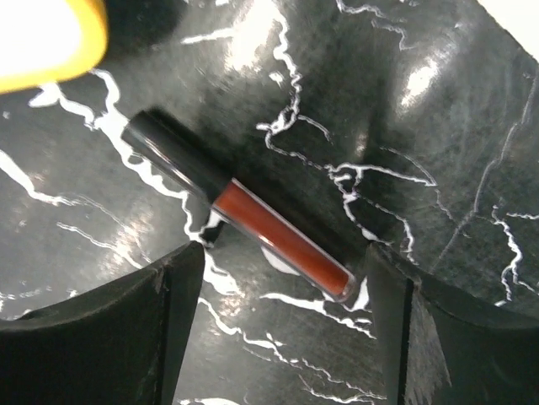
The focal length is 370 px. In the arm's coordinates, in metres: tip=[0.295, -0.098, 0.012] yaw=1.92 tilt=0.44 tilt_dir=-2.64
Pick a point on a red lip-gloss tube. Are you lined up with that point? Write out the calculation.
Red lip-gloss tube: at (158, 143)
Where the gripper would land: (282, 249)
Gap right in the picture ≈ -0.043 m
Gap up in the picture ≈ 0.045 m
Picture right, in the arm's axes = (cos(yaw), sin(yaw)) = (cos(1.92), sin(1.92)) = (-0.342, 0.940)
Picture up, in the arm's axes = (-sin(yaw), cos(yaw)) = (-0.940, -0.342)
Move = gap right × picture right + gap up × picture up = -0.043 × (-0.342, 0.940) + 0.045 × (-0.940, -0.342) = (-0.028, -0.056) m
New position = tip + move = (0.295, -0.098) + (-0.028, -0.056) = (0.267, -0.154) m
Length of the move = √((-0.028)² + (-0.056)²) = 0.063 m
Lined up (within 0.02 m)? 0.063 ≥ 0.02, so no
